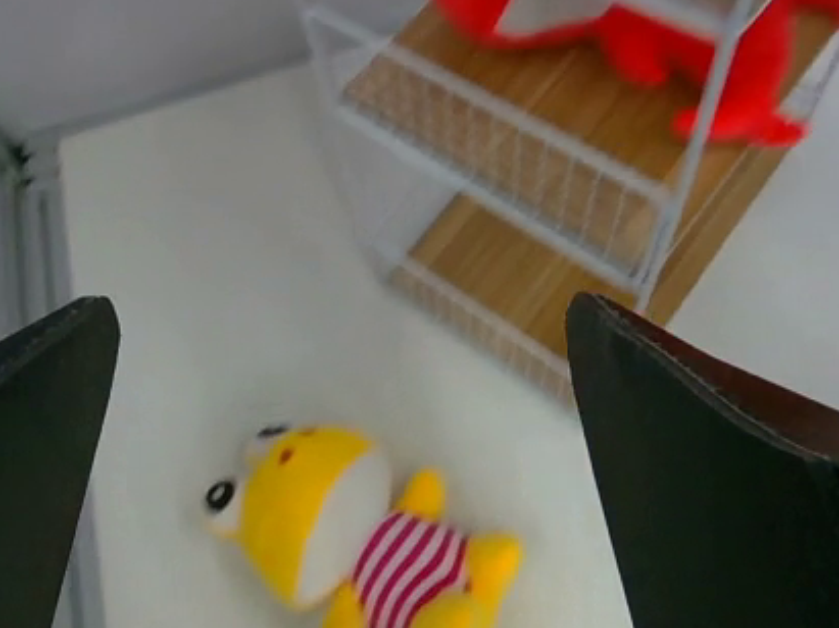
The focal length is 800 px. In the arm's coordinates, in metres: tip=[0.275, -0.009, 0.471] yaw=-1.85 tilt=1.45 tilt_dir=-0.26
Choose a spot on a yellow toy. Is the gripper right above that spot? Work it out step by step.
Yellow toy: pixel (407, 580)
Spot straight below the gripper: (436, 595)
Offset right in the picture ~ -0.017 m
Offset up in the picture ~ 0.010 m
Picture right, in the arm's axes = (cos(yaw), sin(yaw)) = (cos(-1.85), sin(-1.85)) = (-0.276, -0.961)
Picture up, in the arm's axes = (-sin(yaw), cos(yaw)) = (0.961, -0.276)
Move = offset right * picture right + offset up * picture up = -0.017 * (-0.276, -0.961) + 0.010 * (0.961, -0.276) = (0.014, 0.014) m
Target = tip + move = (0.275, -0.009) + (0.014, 0.014) = (0.289, 0.005) m
Distance to move = sqrt(0.014**2 + 0.014**2) = 0.01980 m
Lined up (within 0.02 m)? 0.01980 < 0.02, so yes
